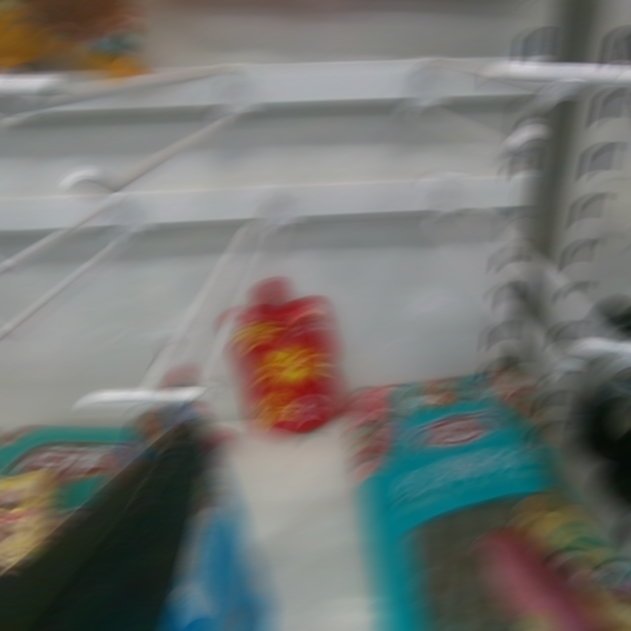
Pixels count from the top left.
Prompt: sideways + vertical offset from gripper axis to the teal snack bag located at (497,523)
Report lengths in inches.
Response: Right: 3.6 inches, down: 11.3 inches

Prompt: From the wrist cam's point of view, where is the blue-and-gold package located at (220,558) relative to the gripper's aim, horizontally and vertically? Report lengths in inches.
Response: Left: 4.4 inches, down: 9.7 inches

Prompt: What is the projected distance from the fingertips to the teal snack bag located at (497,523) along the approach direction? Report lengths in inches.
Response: Approximately 8.4 inches

